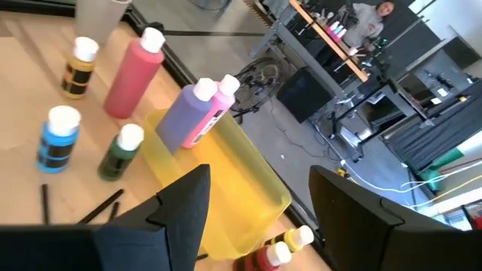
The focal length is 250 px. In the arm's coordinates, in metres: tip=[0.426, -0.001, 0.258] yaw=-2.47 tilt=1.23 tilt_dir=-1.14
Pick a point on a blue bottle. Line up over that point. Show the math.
Blue bottle: pixel (61, 126)
Spot straight below the gripper: below the image
Error right in the image ≈ -0.117 m
Error up in the image ≈ 0.121 m
Image right, in the arm's axes = (cos(yaw), sin(yaw)) = (cos(-2.47), sin(-2.47)) = (-0.783, -0.622)
Image up, in the arm's axes = (-sin(yaw), cos(yaw)) = (0.622, -0.783)
Move = error right × image right + error up × image up = -0.117 × (-0.783, -0.622) + 0.121 × (0.622, -0.783) = (0.167, -0.022) m
Target = tip + move = (0.426, -0.001) + (0.167, -0.022) = (0.593, -0.023) m
Length of the move = √(0.167² + (-0.022)²) = 0.168 m
Lined up already (within 0.02 m)? 0.168 ≥ 0.02, so no
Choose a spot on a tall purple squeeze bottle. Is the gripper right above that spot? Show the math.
Tall purple squeeze bottle: pixel (191, 106)
Spot straight below the gripper: below the image
Error right in the image ≈ 0.004 m
Error up in the image ≈ 0.203 m
Image right, in the arm's axes = (cos(yaw), sin(yaw)) = (cos(-2.47), sin(-2.47)) = (-0.783, -0.622)
Image up, in the arm's axes = (-sin(yaw), cos(yaw)) = (0.622, -0.783)
Move = error right × image right + error up × image up = 0.004 × (-0.783, -0.622) + 0.203 × (0.622, -0.783) = (0.123, -0.161) m
Target = tip + move = (0.426, -0.001) + (0.123, -0.161) = (0.549, -0.162) m
Length of the move = √(0.123² + (-0.161)²) = 0.203 m
Lined up (within 0.02 m)? 0.203 ≥ 0.02, so no
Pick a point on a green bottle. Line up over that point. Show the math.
Green bottle: pixel (128, 140)
Spot straight below the gripper: below the image
Error right in the image ≈ -0.052 m
Error up in the image ≈ 0.137 m
Image right, in the arm's axes = (cos(yaw), sin(yaw)) = (cos(-2.47), sin(-2.47)) = (-0.783, -0.622)
Image up, in the arm's axes = (-sin(yaw), cos(yaw)) = (0.622, -0.783)
Move = error right × image right + error up × image up = -0.052 × (-0.783, -0.622) + 0.137 × (0.622, -0.783) = (0.126, -0.075) m
Target = tip + move = (0.426, -0.001) + (0.126, -0.075) = (0.552, -0.076) m
Length of the move = √(0.126² + (-0.075)²) = 0.147 m
Lined up already (within 0.02 m)? 0.147 ≥ 0.02, so no
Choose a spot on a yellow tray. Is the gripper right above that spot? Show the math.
Yellow tray: pixel (250, 200)
Spot straight below the gripper: below the image
Error right in the image ≈ 0.204 m
Error up in the image ≈ 0.191 m
Image right, in the arm's axes = (cos(yaw), sin(yaw)) = (cos(-2.47), sin(-2.47)) = (-0.783, -0.622)
Image up, in the arm's axes = (-sin(yaw), cos(yaw)) = (0.622, -0.783)
Move = error right × image right + error up × image up = 0.204 × (-0.783, -0.622) + 0.191 × (0.622, -0.783) = (-0.041, -0.276) m
Target = tip + move = (0.426, -0.001) + (-0.041, -0.276) = (0.385, -0.277) m
Length of the move = √((-0.041)² + (-0.276)²) = 0.279 m
Lined up (within 0.02 m)? 0.279 ≥ 0.02, so no
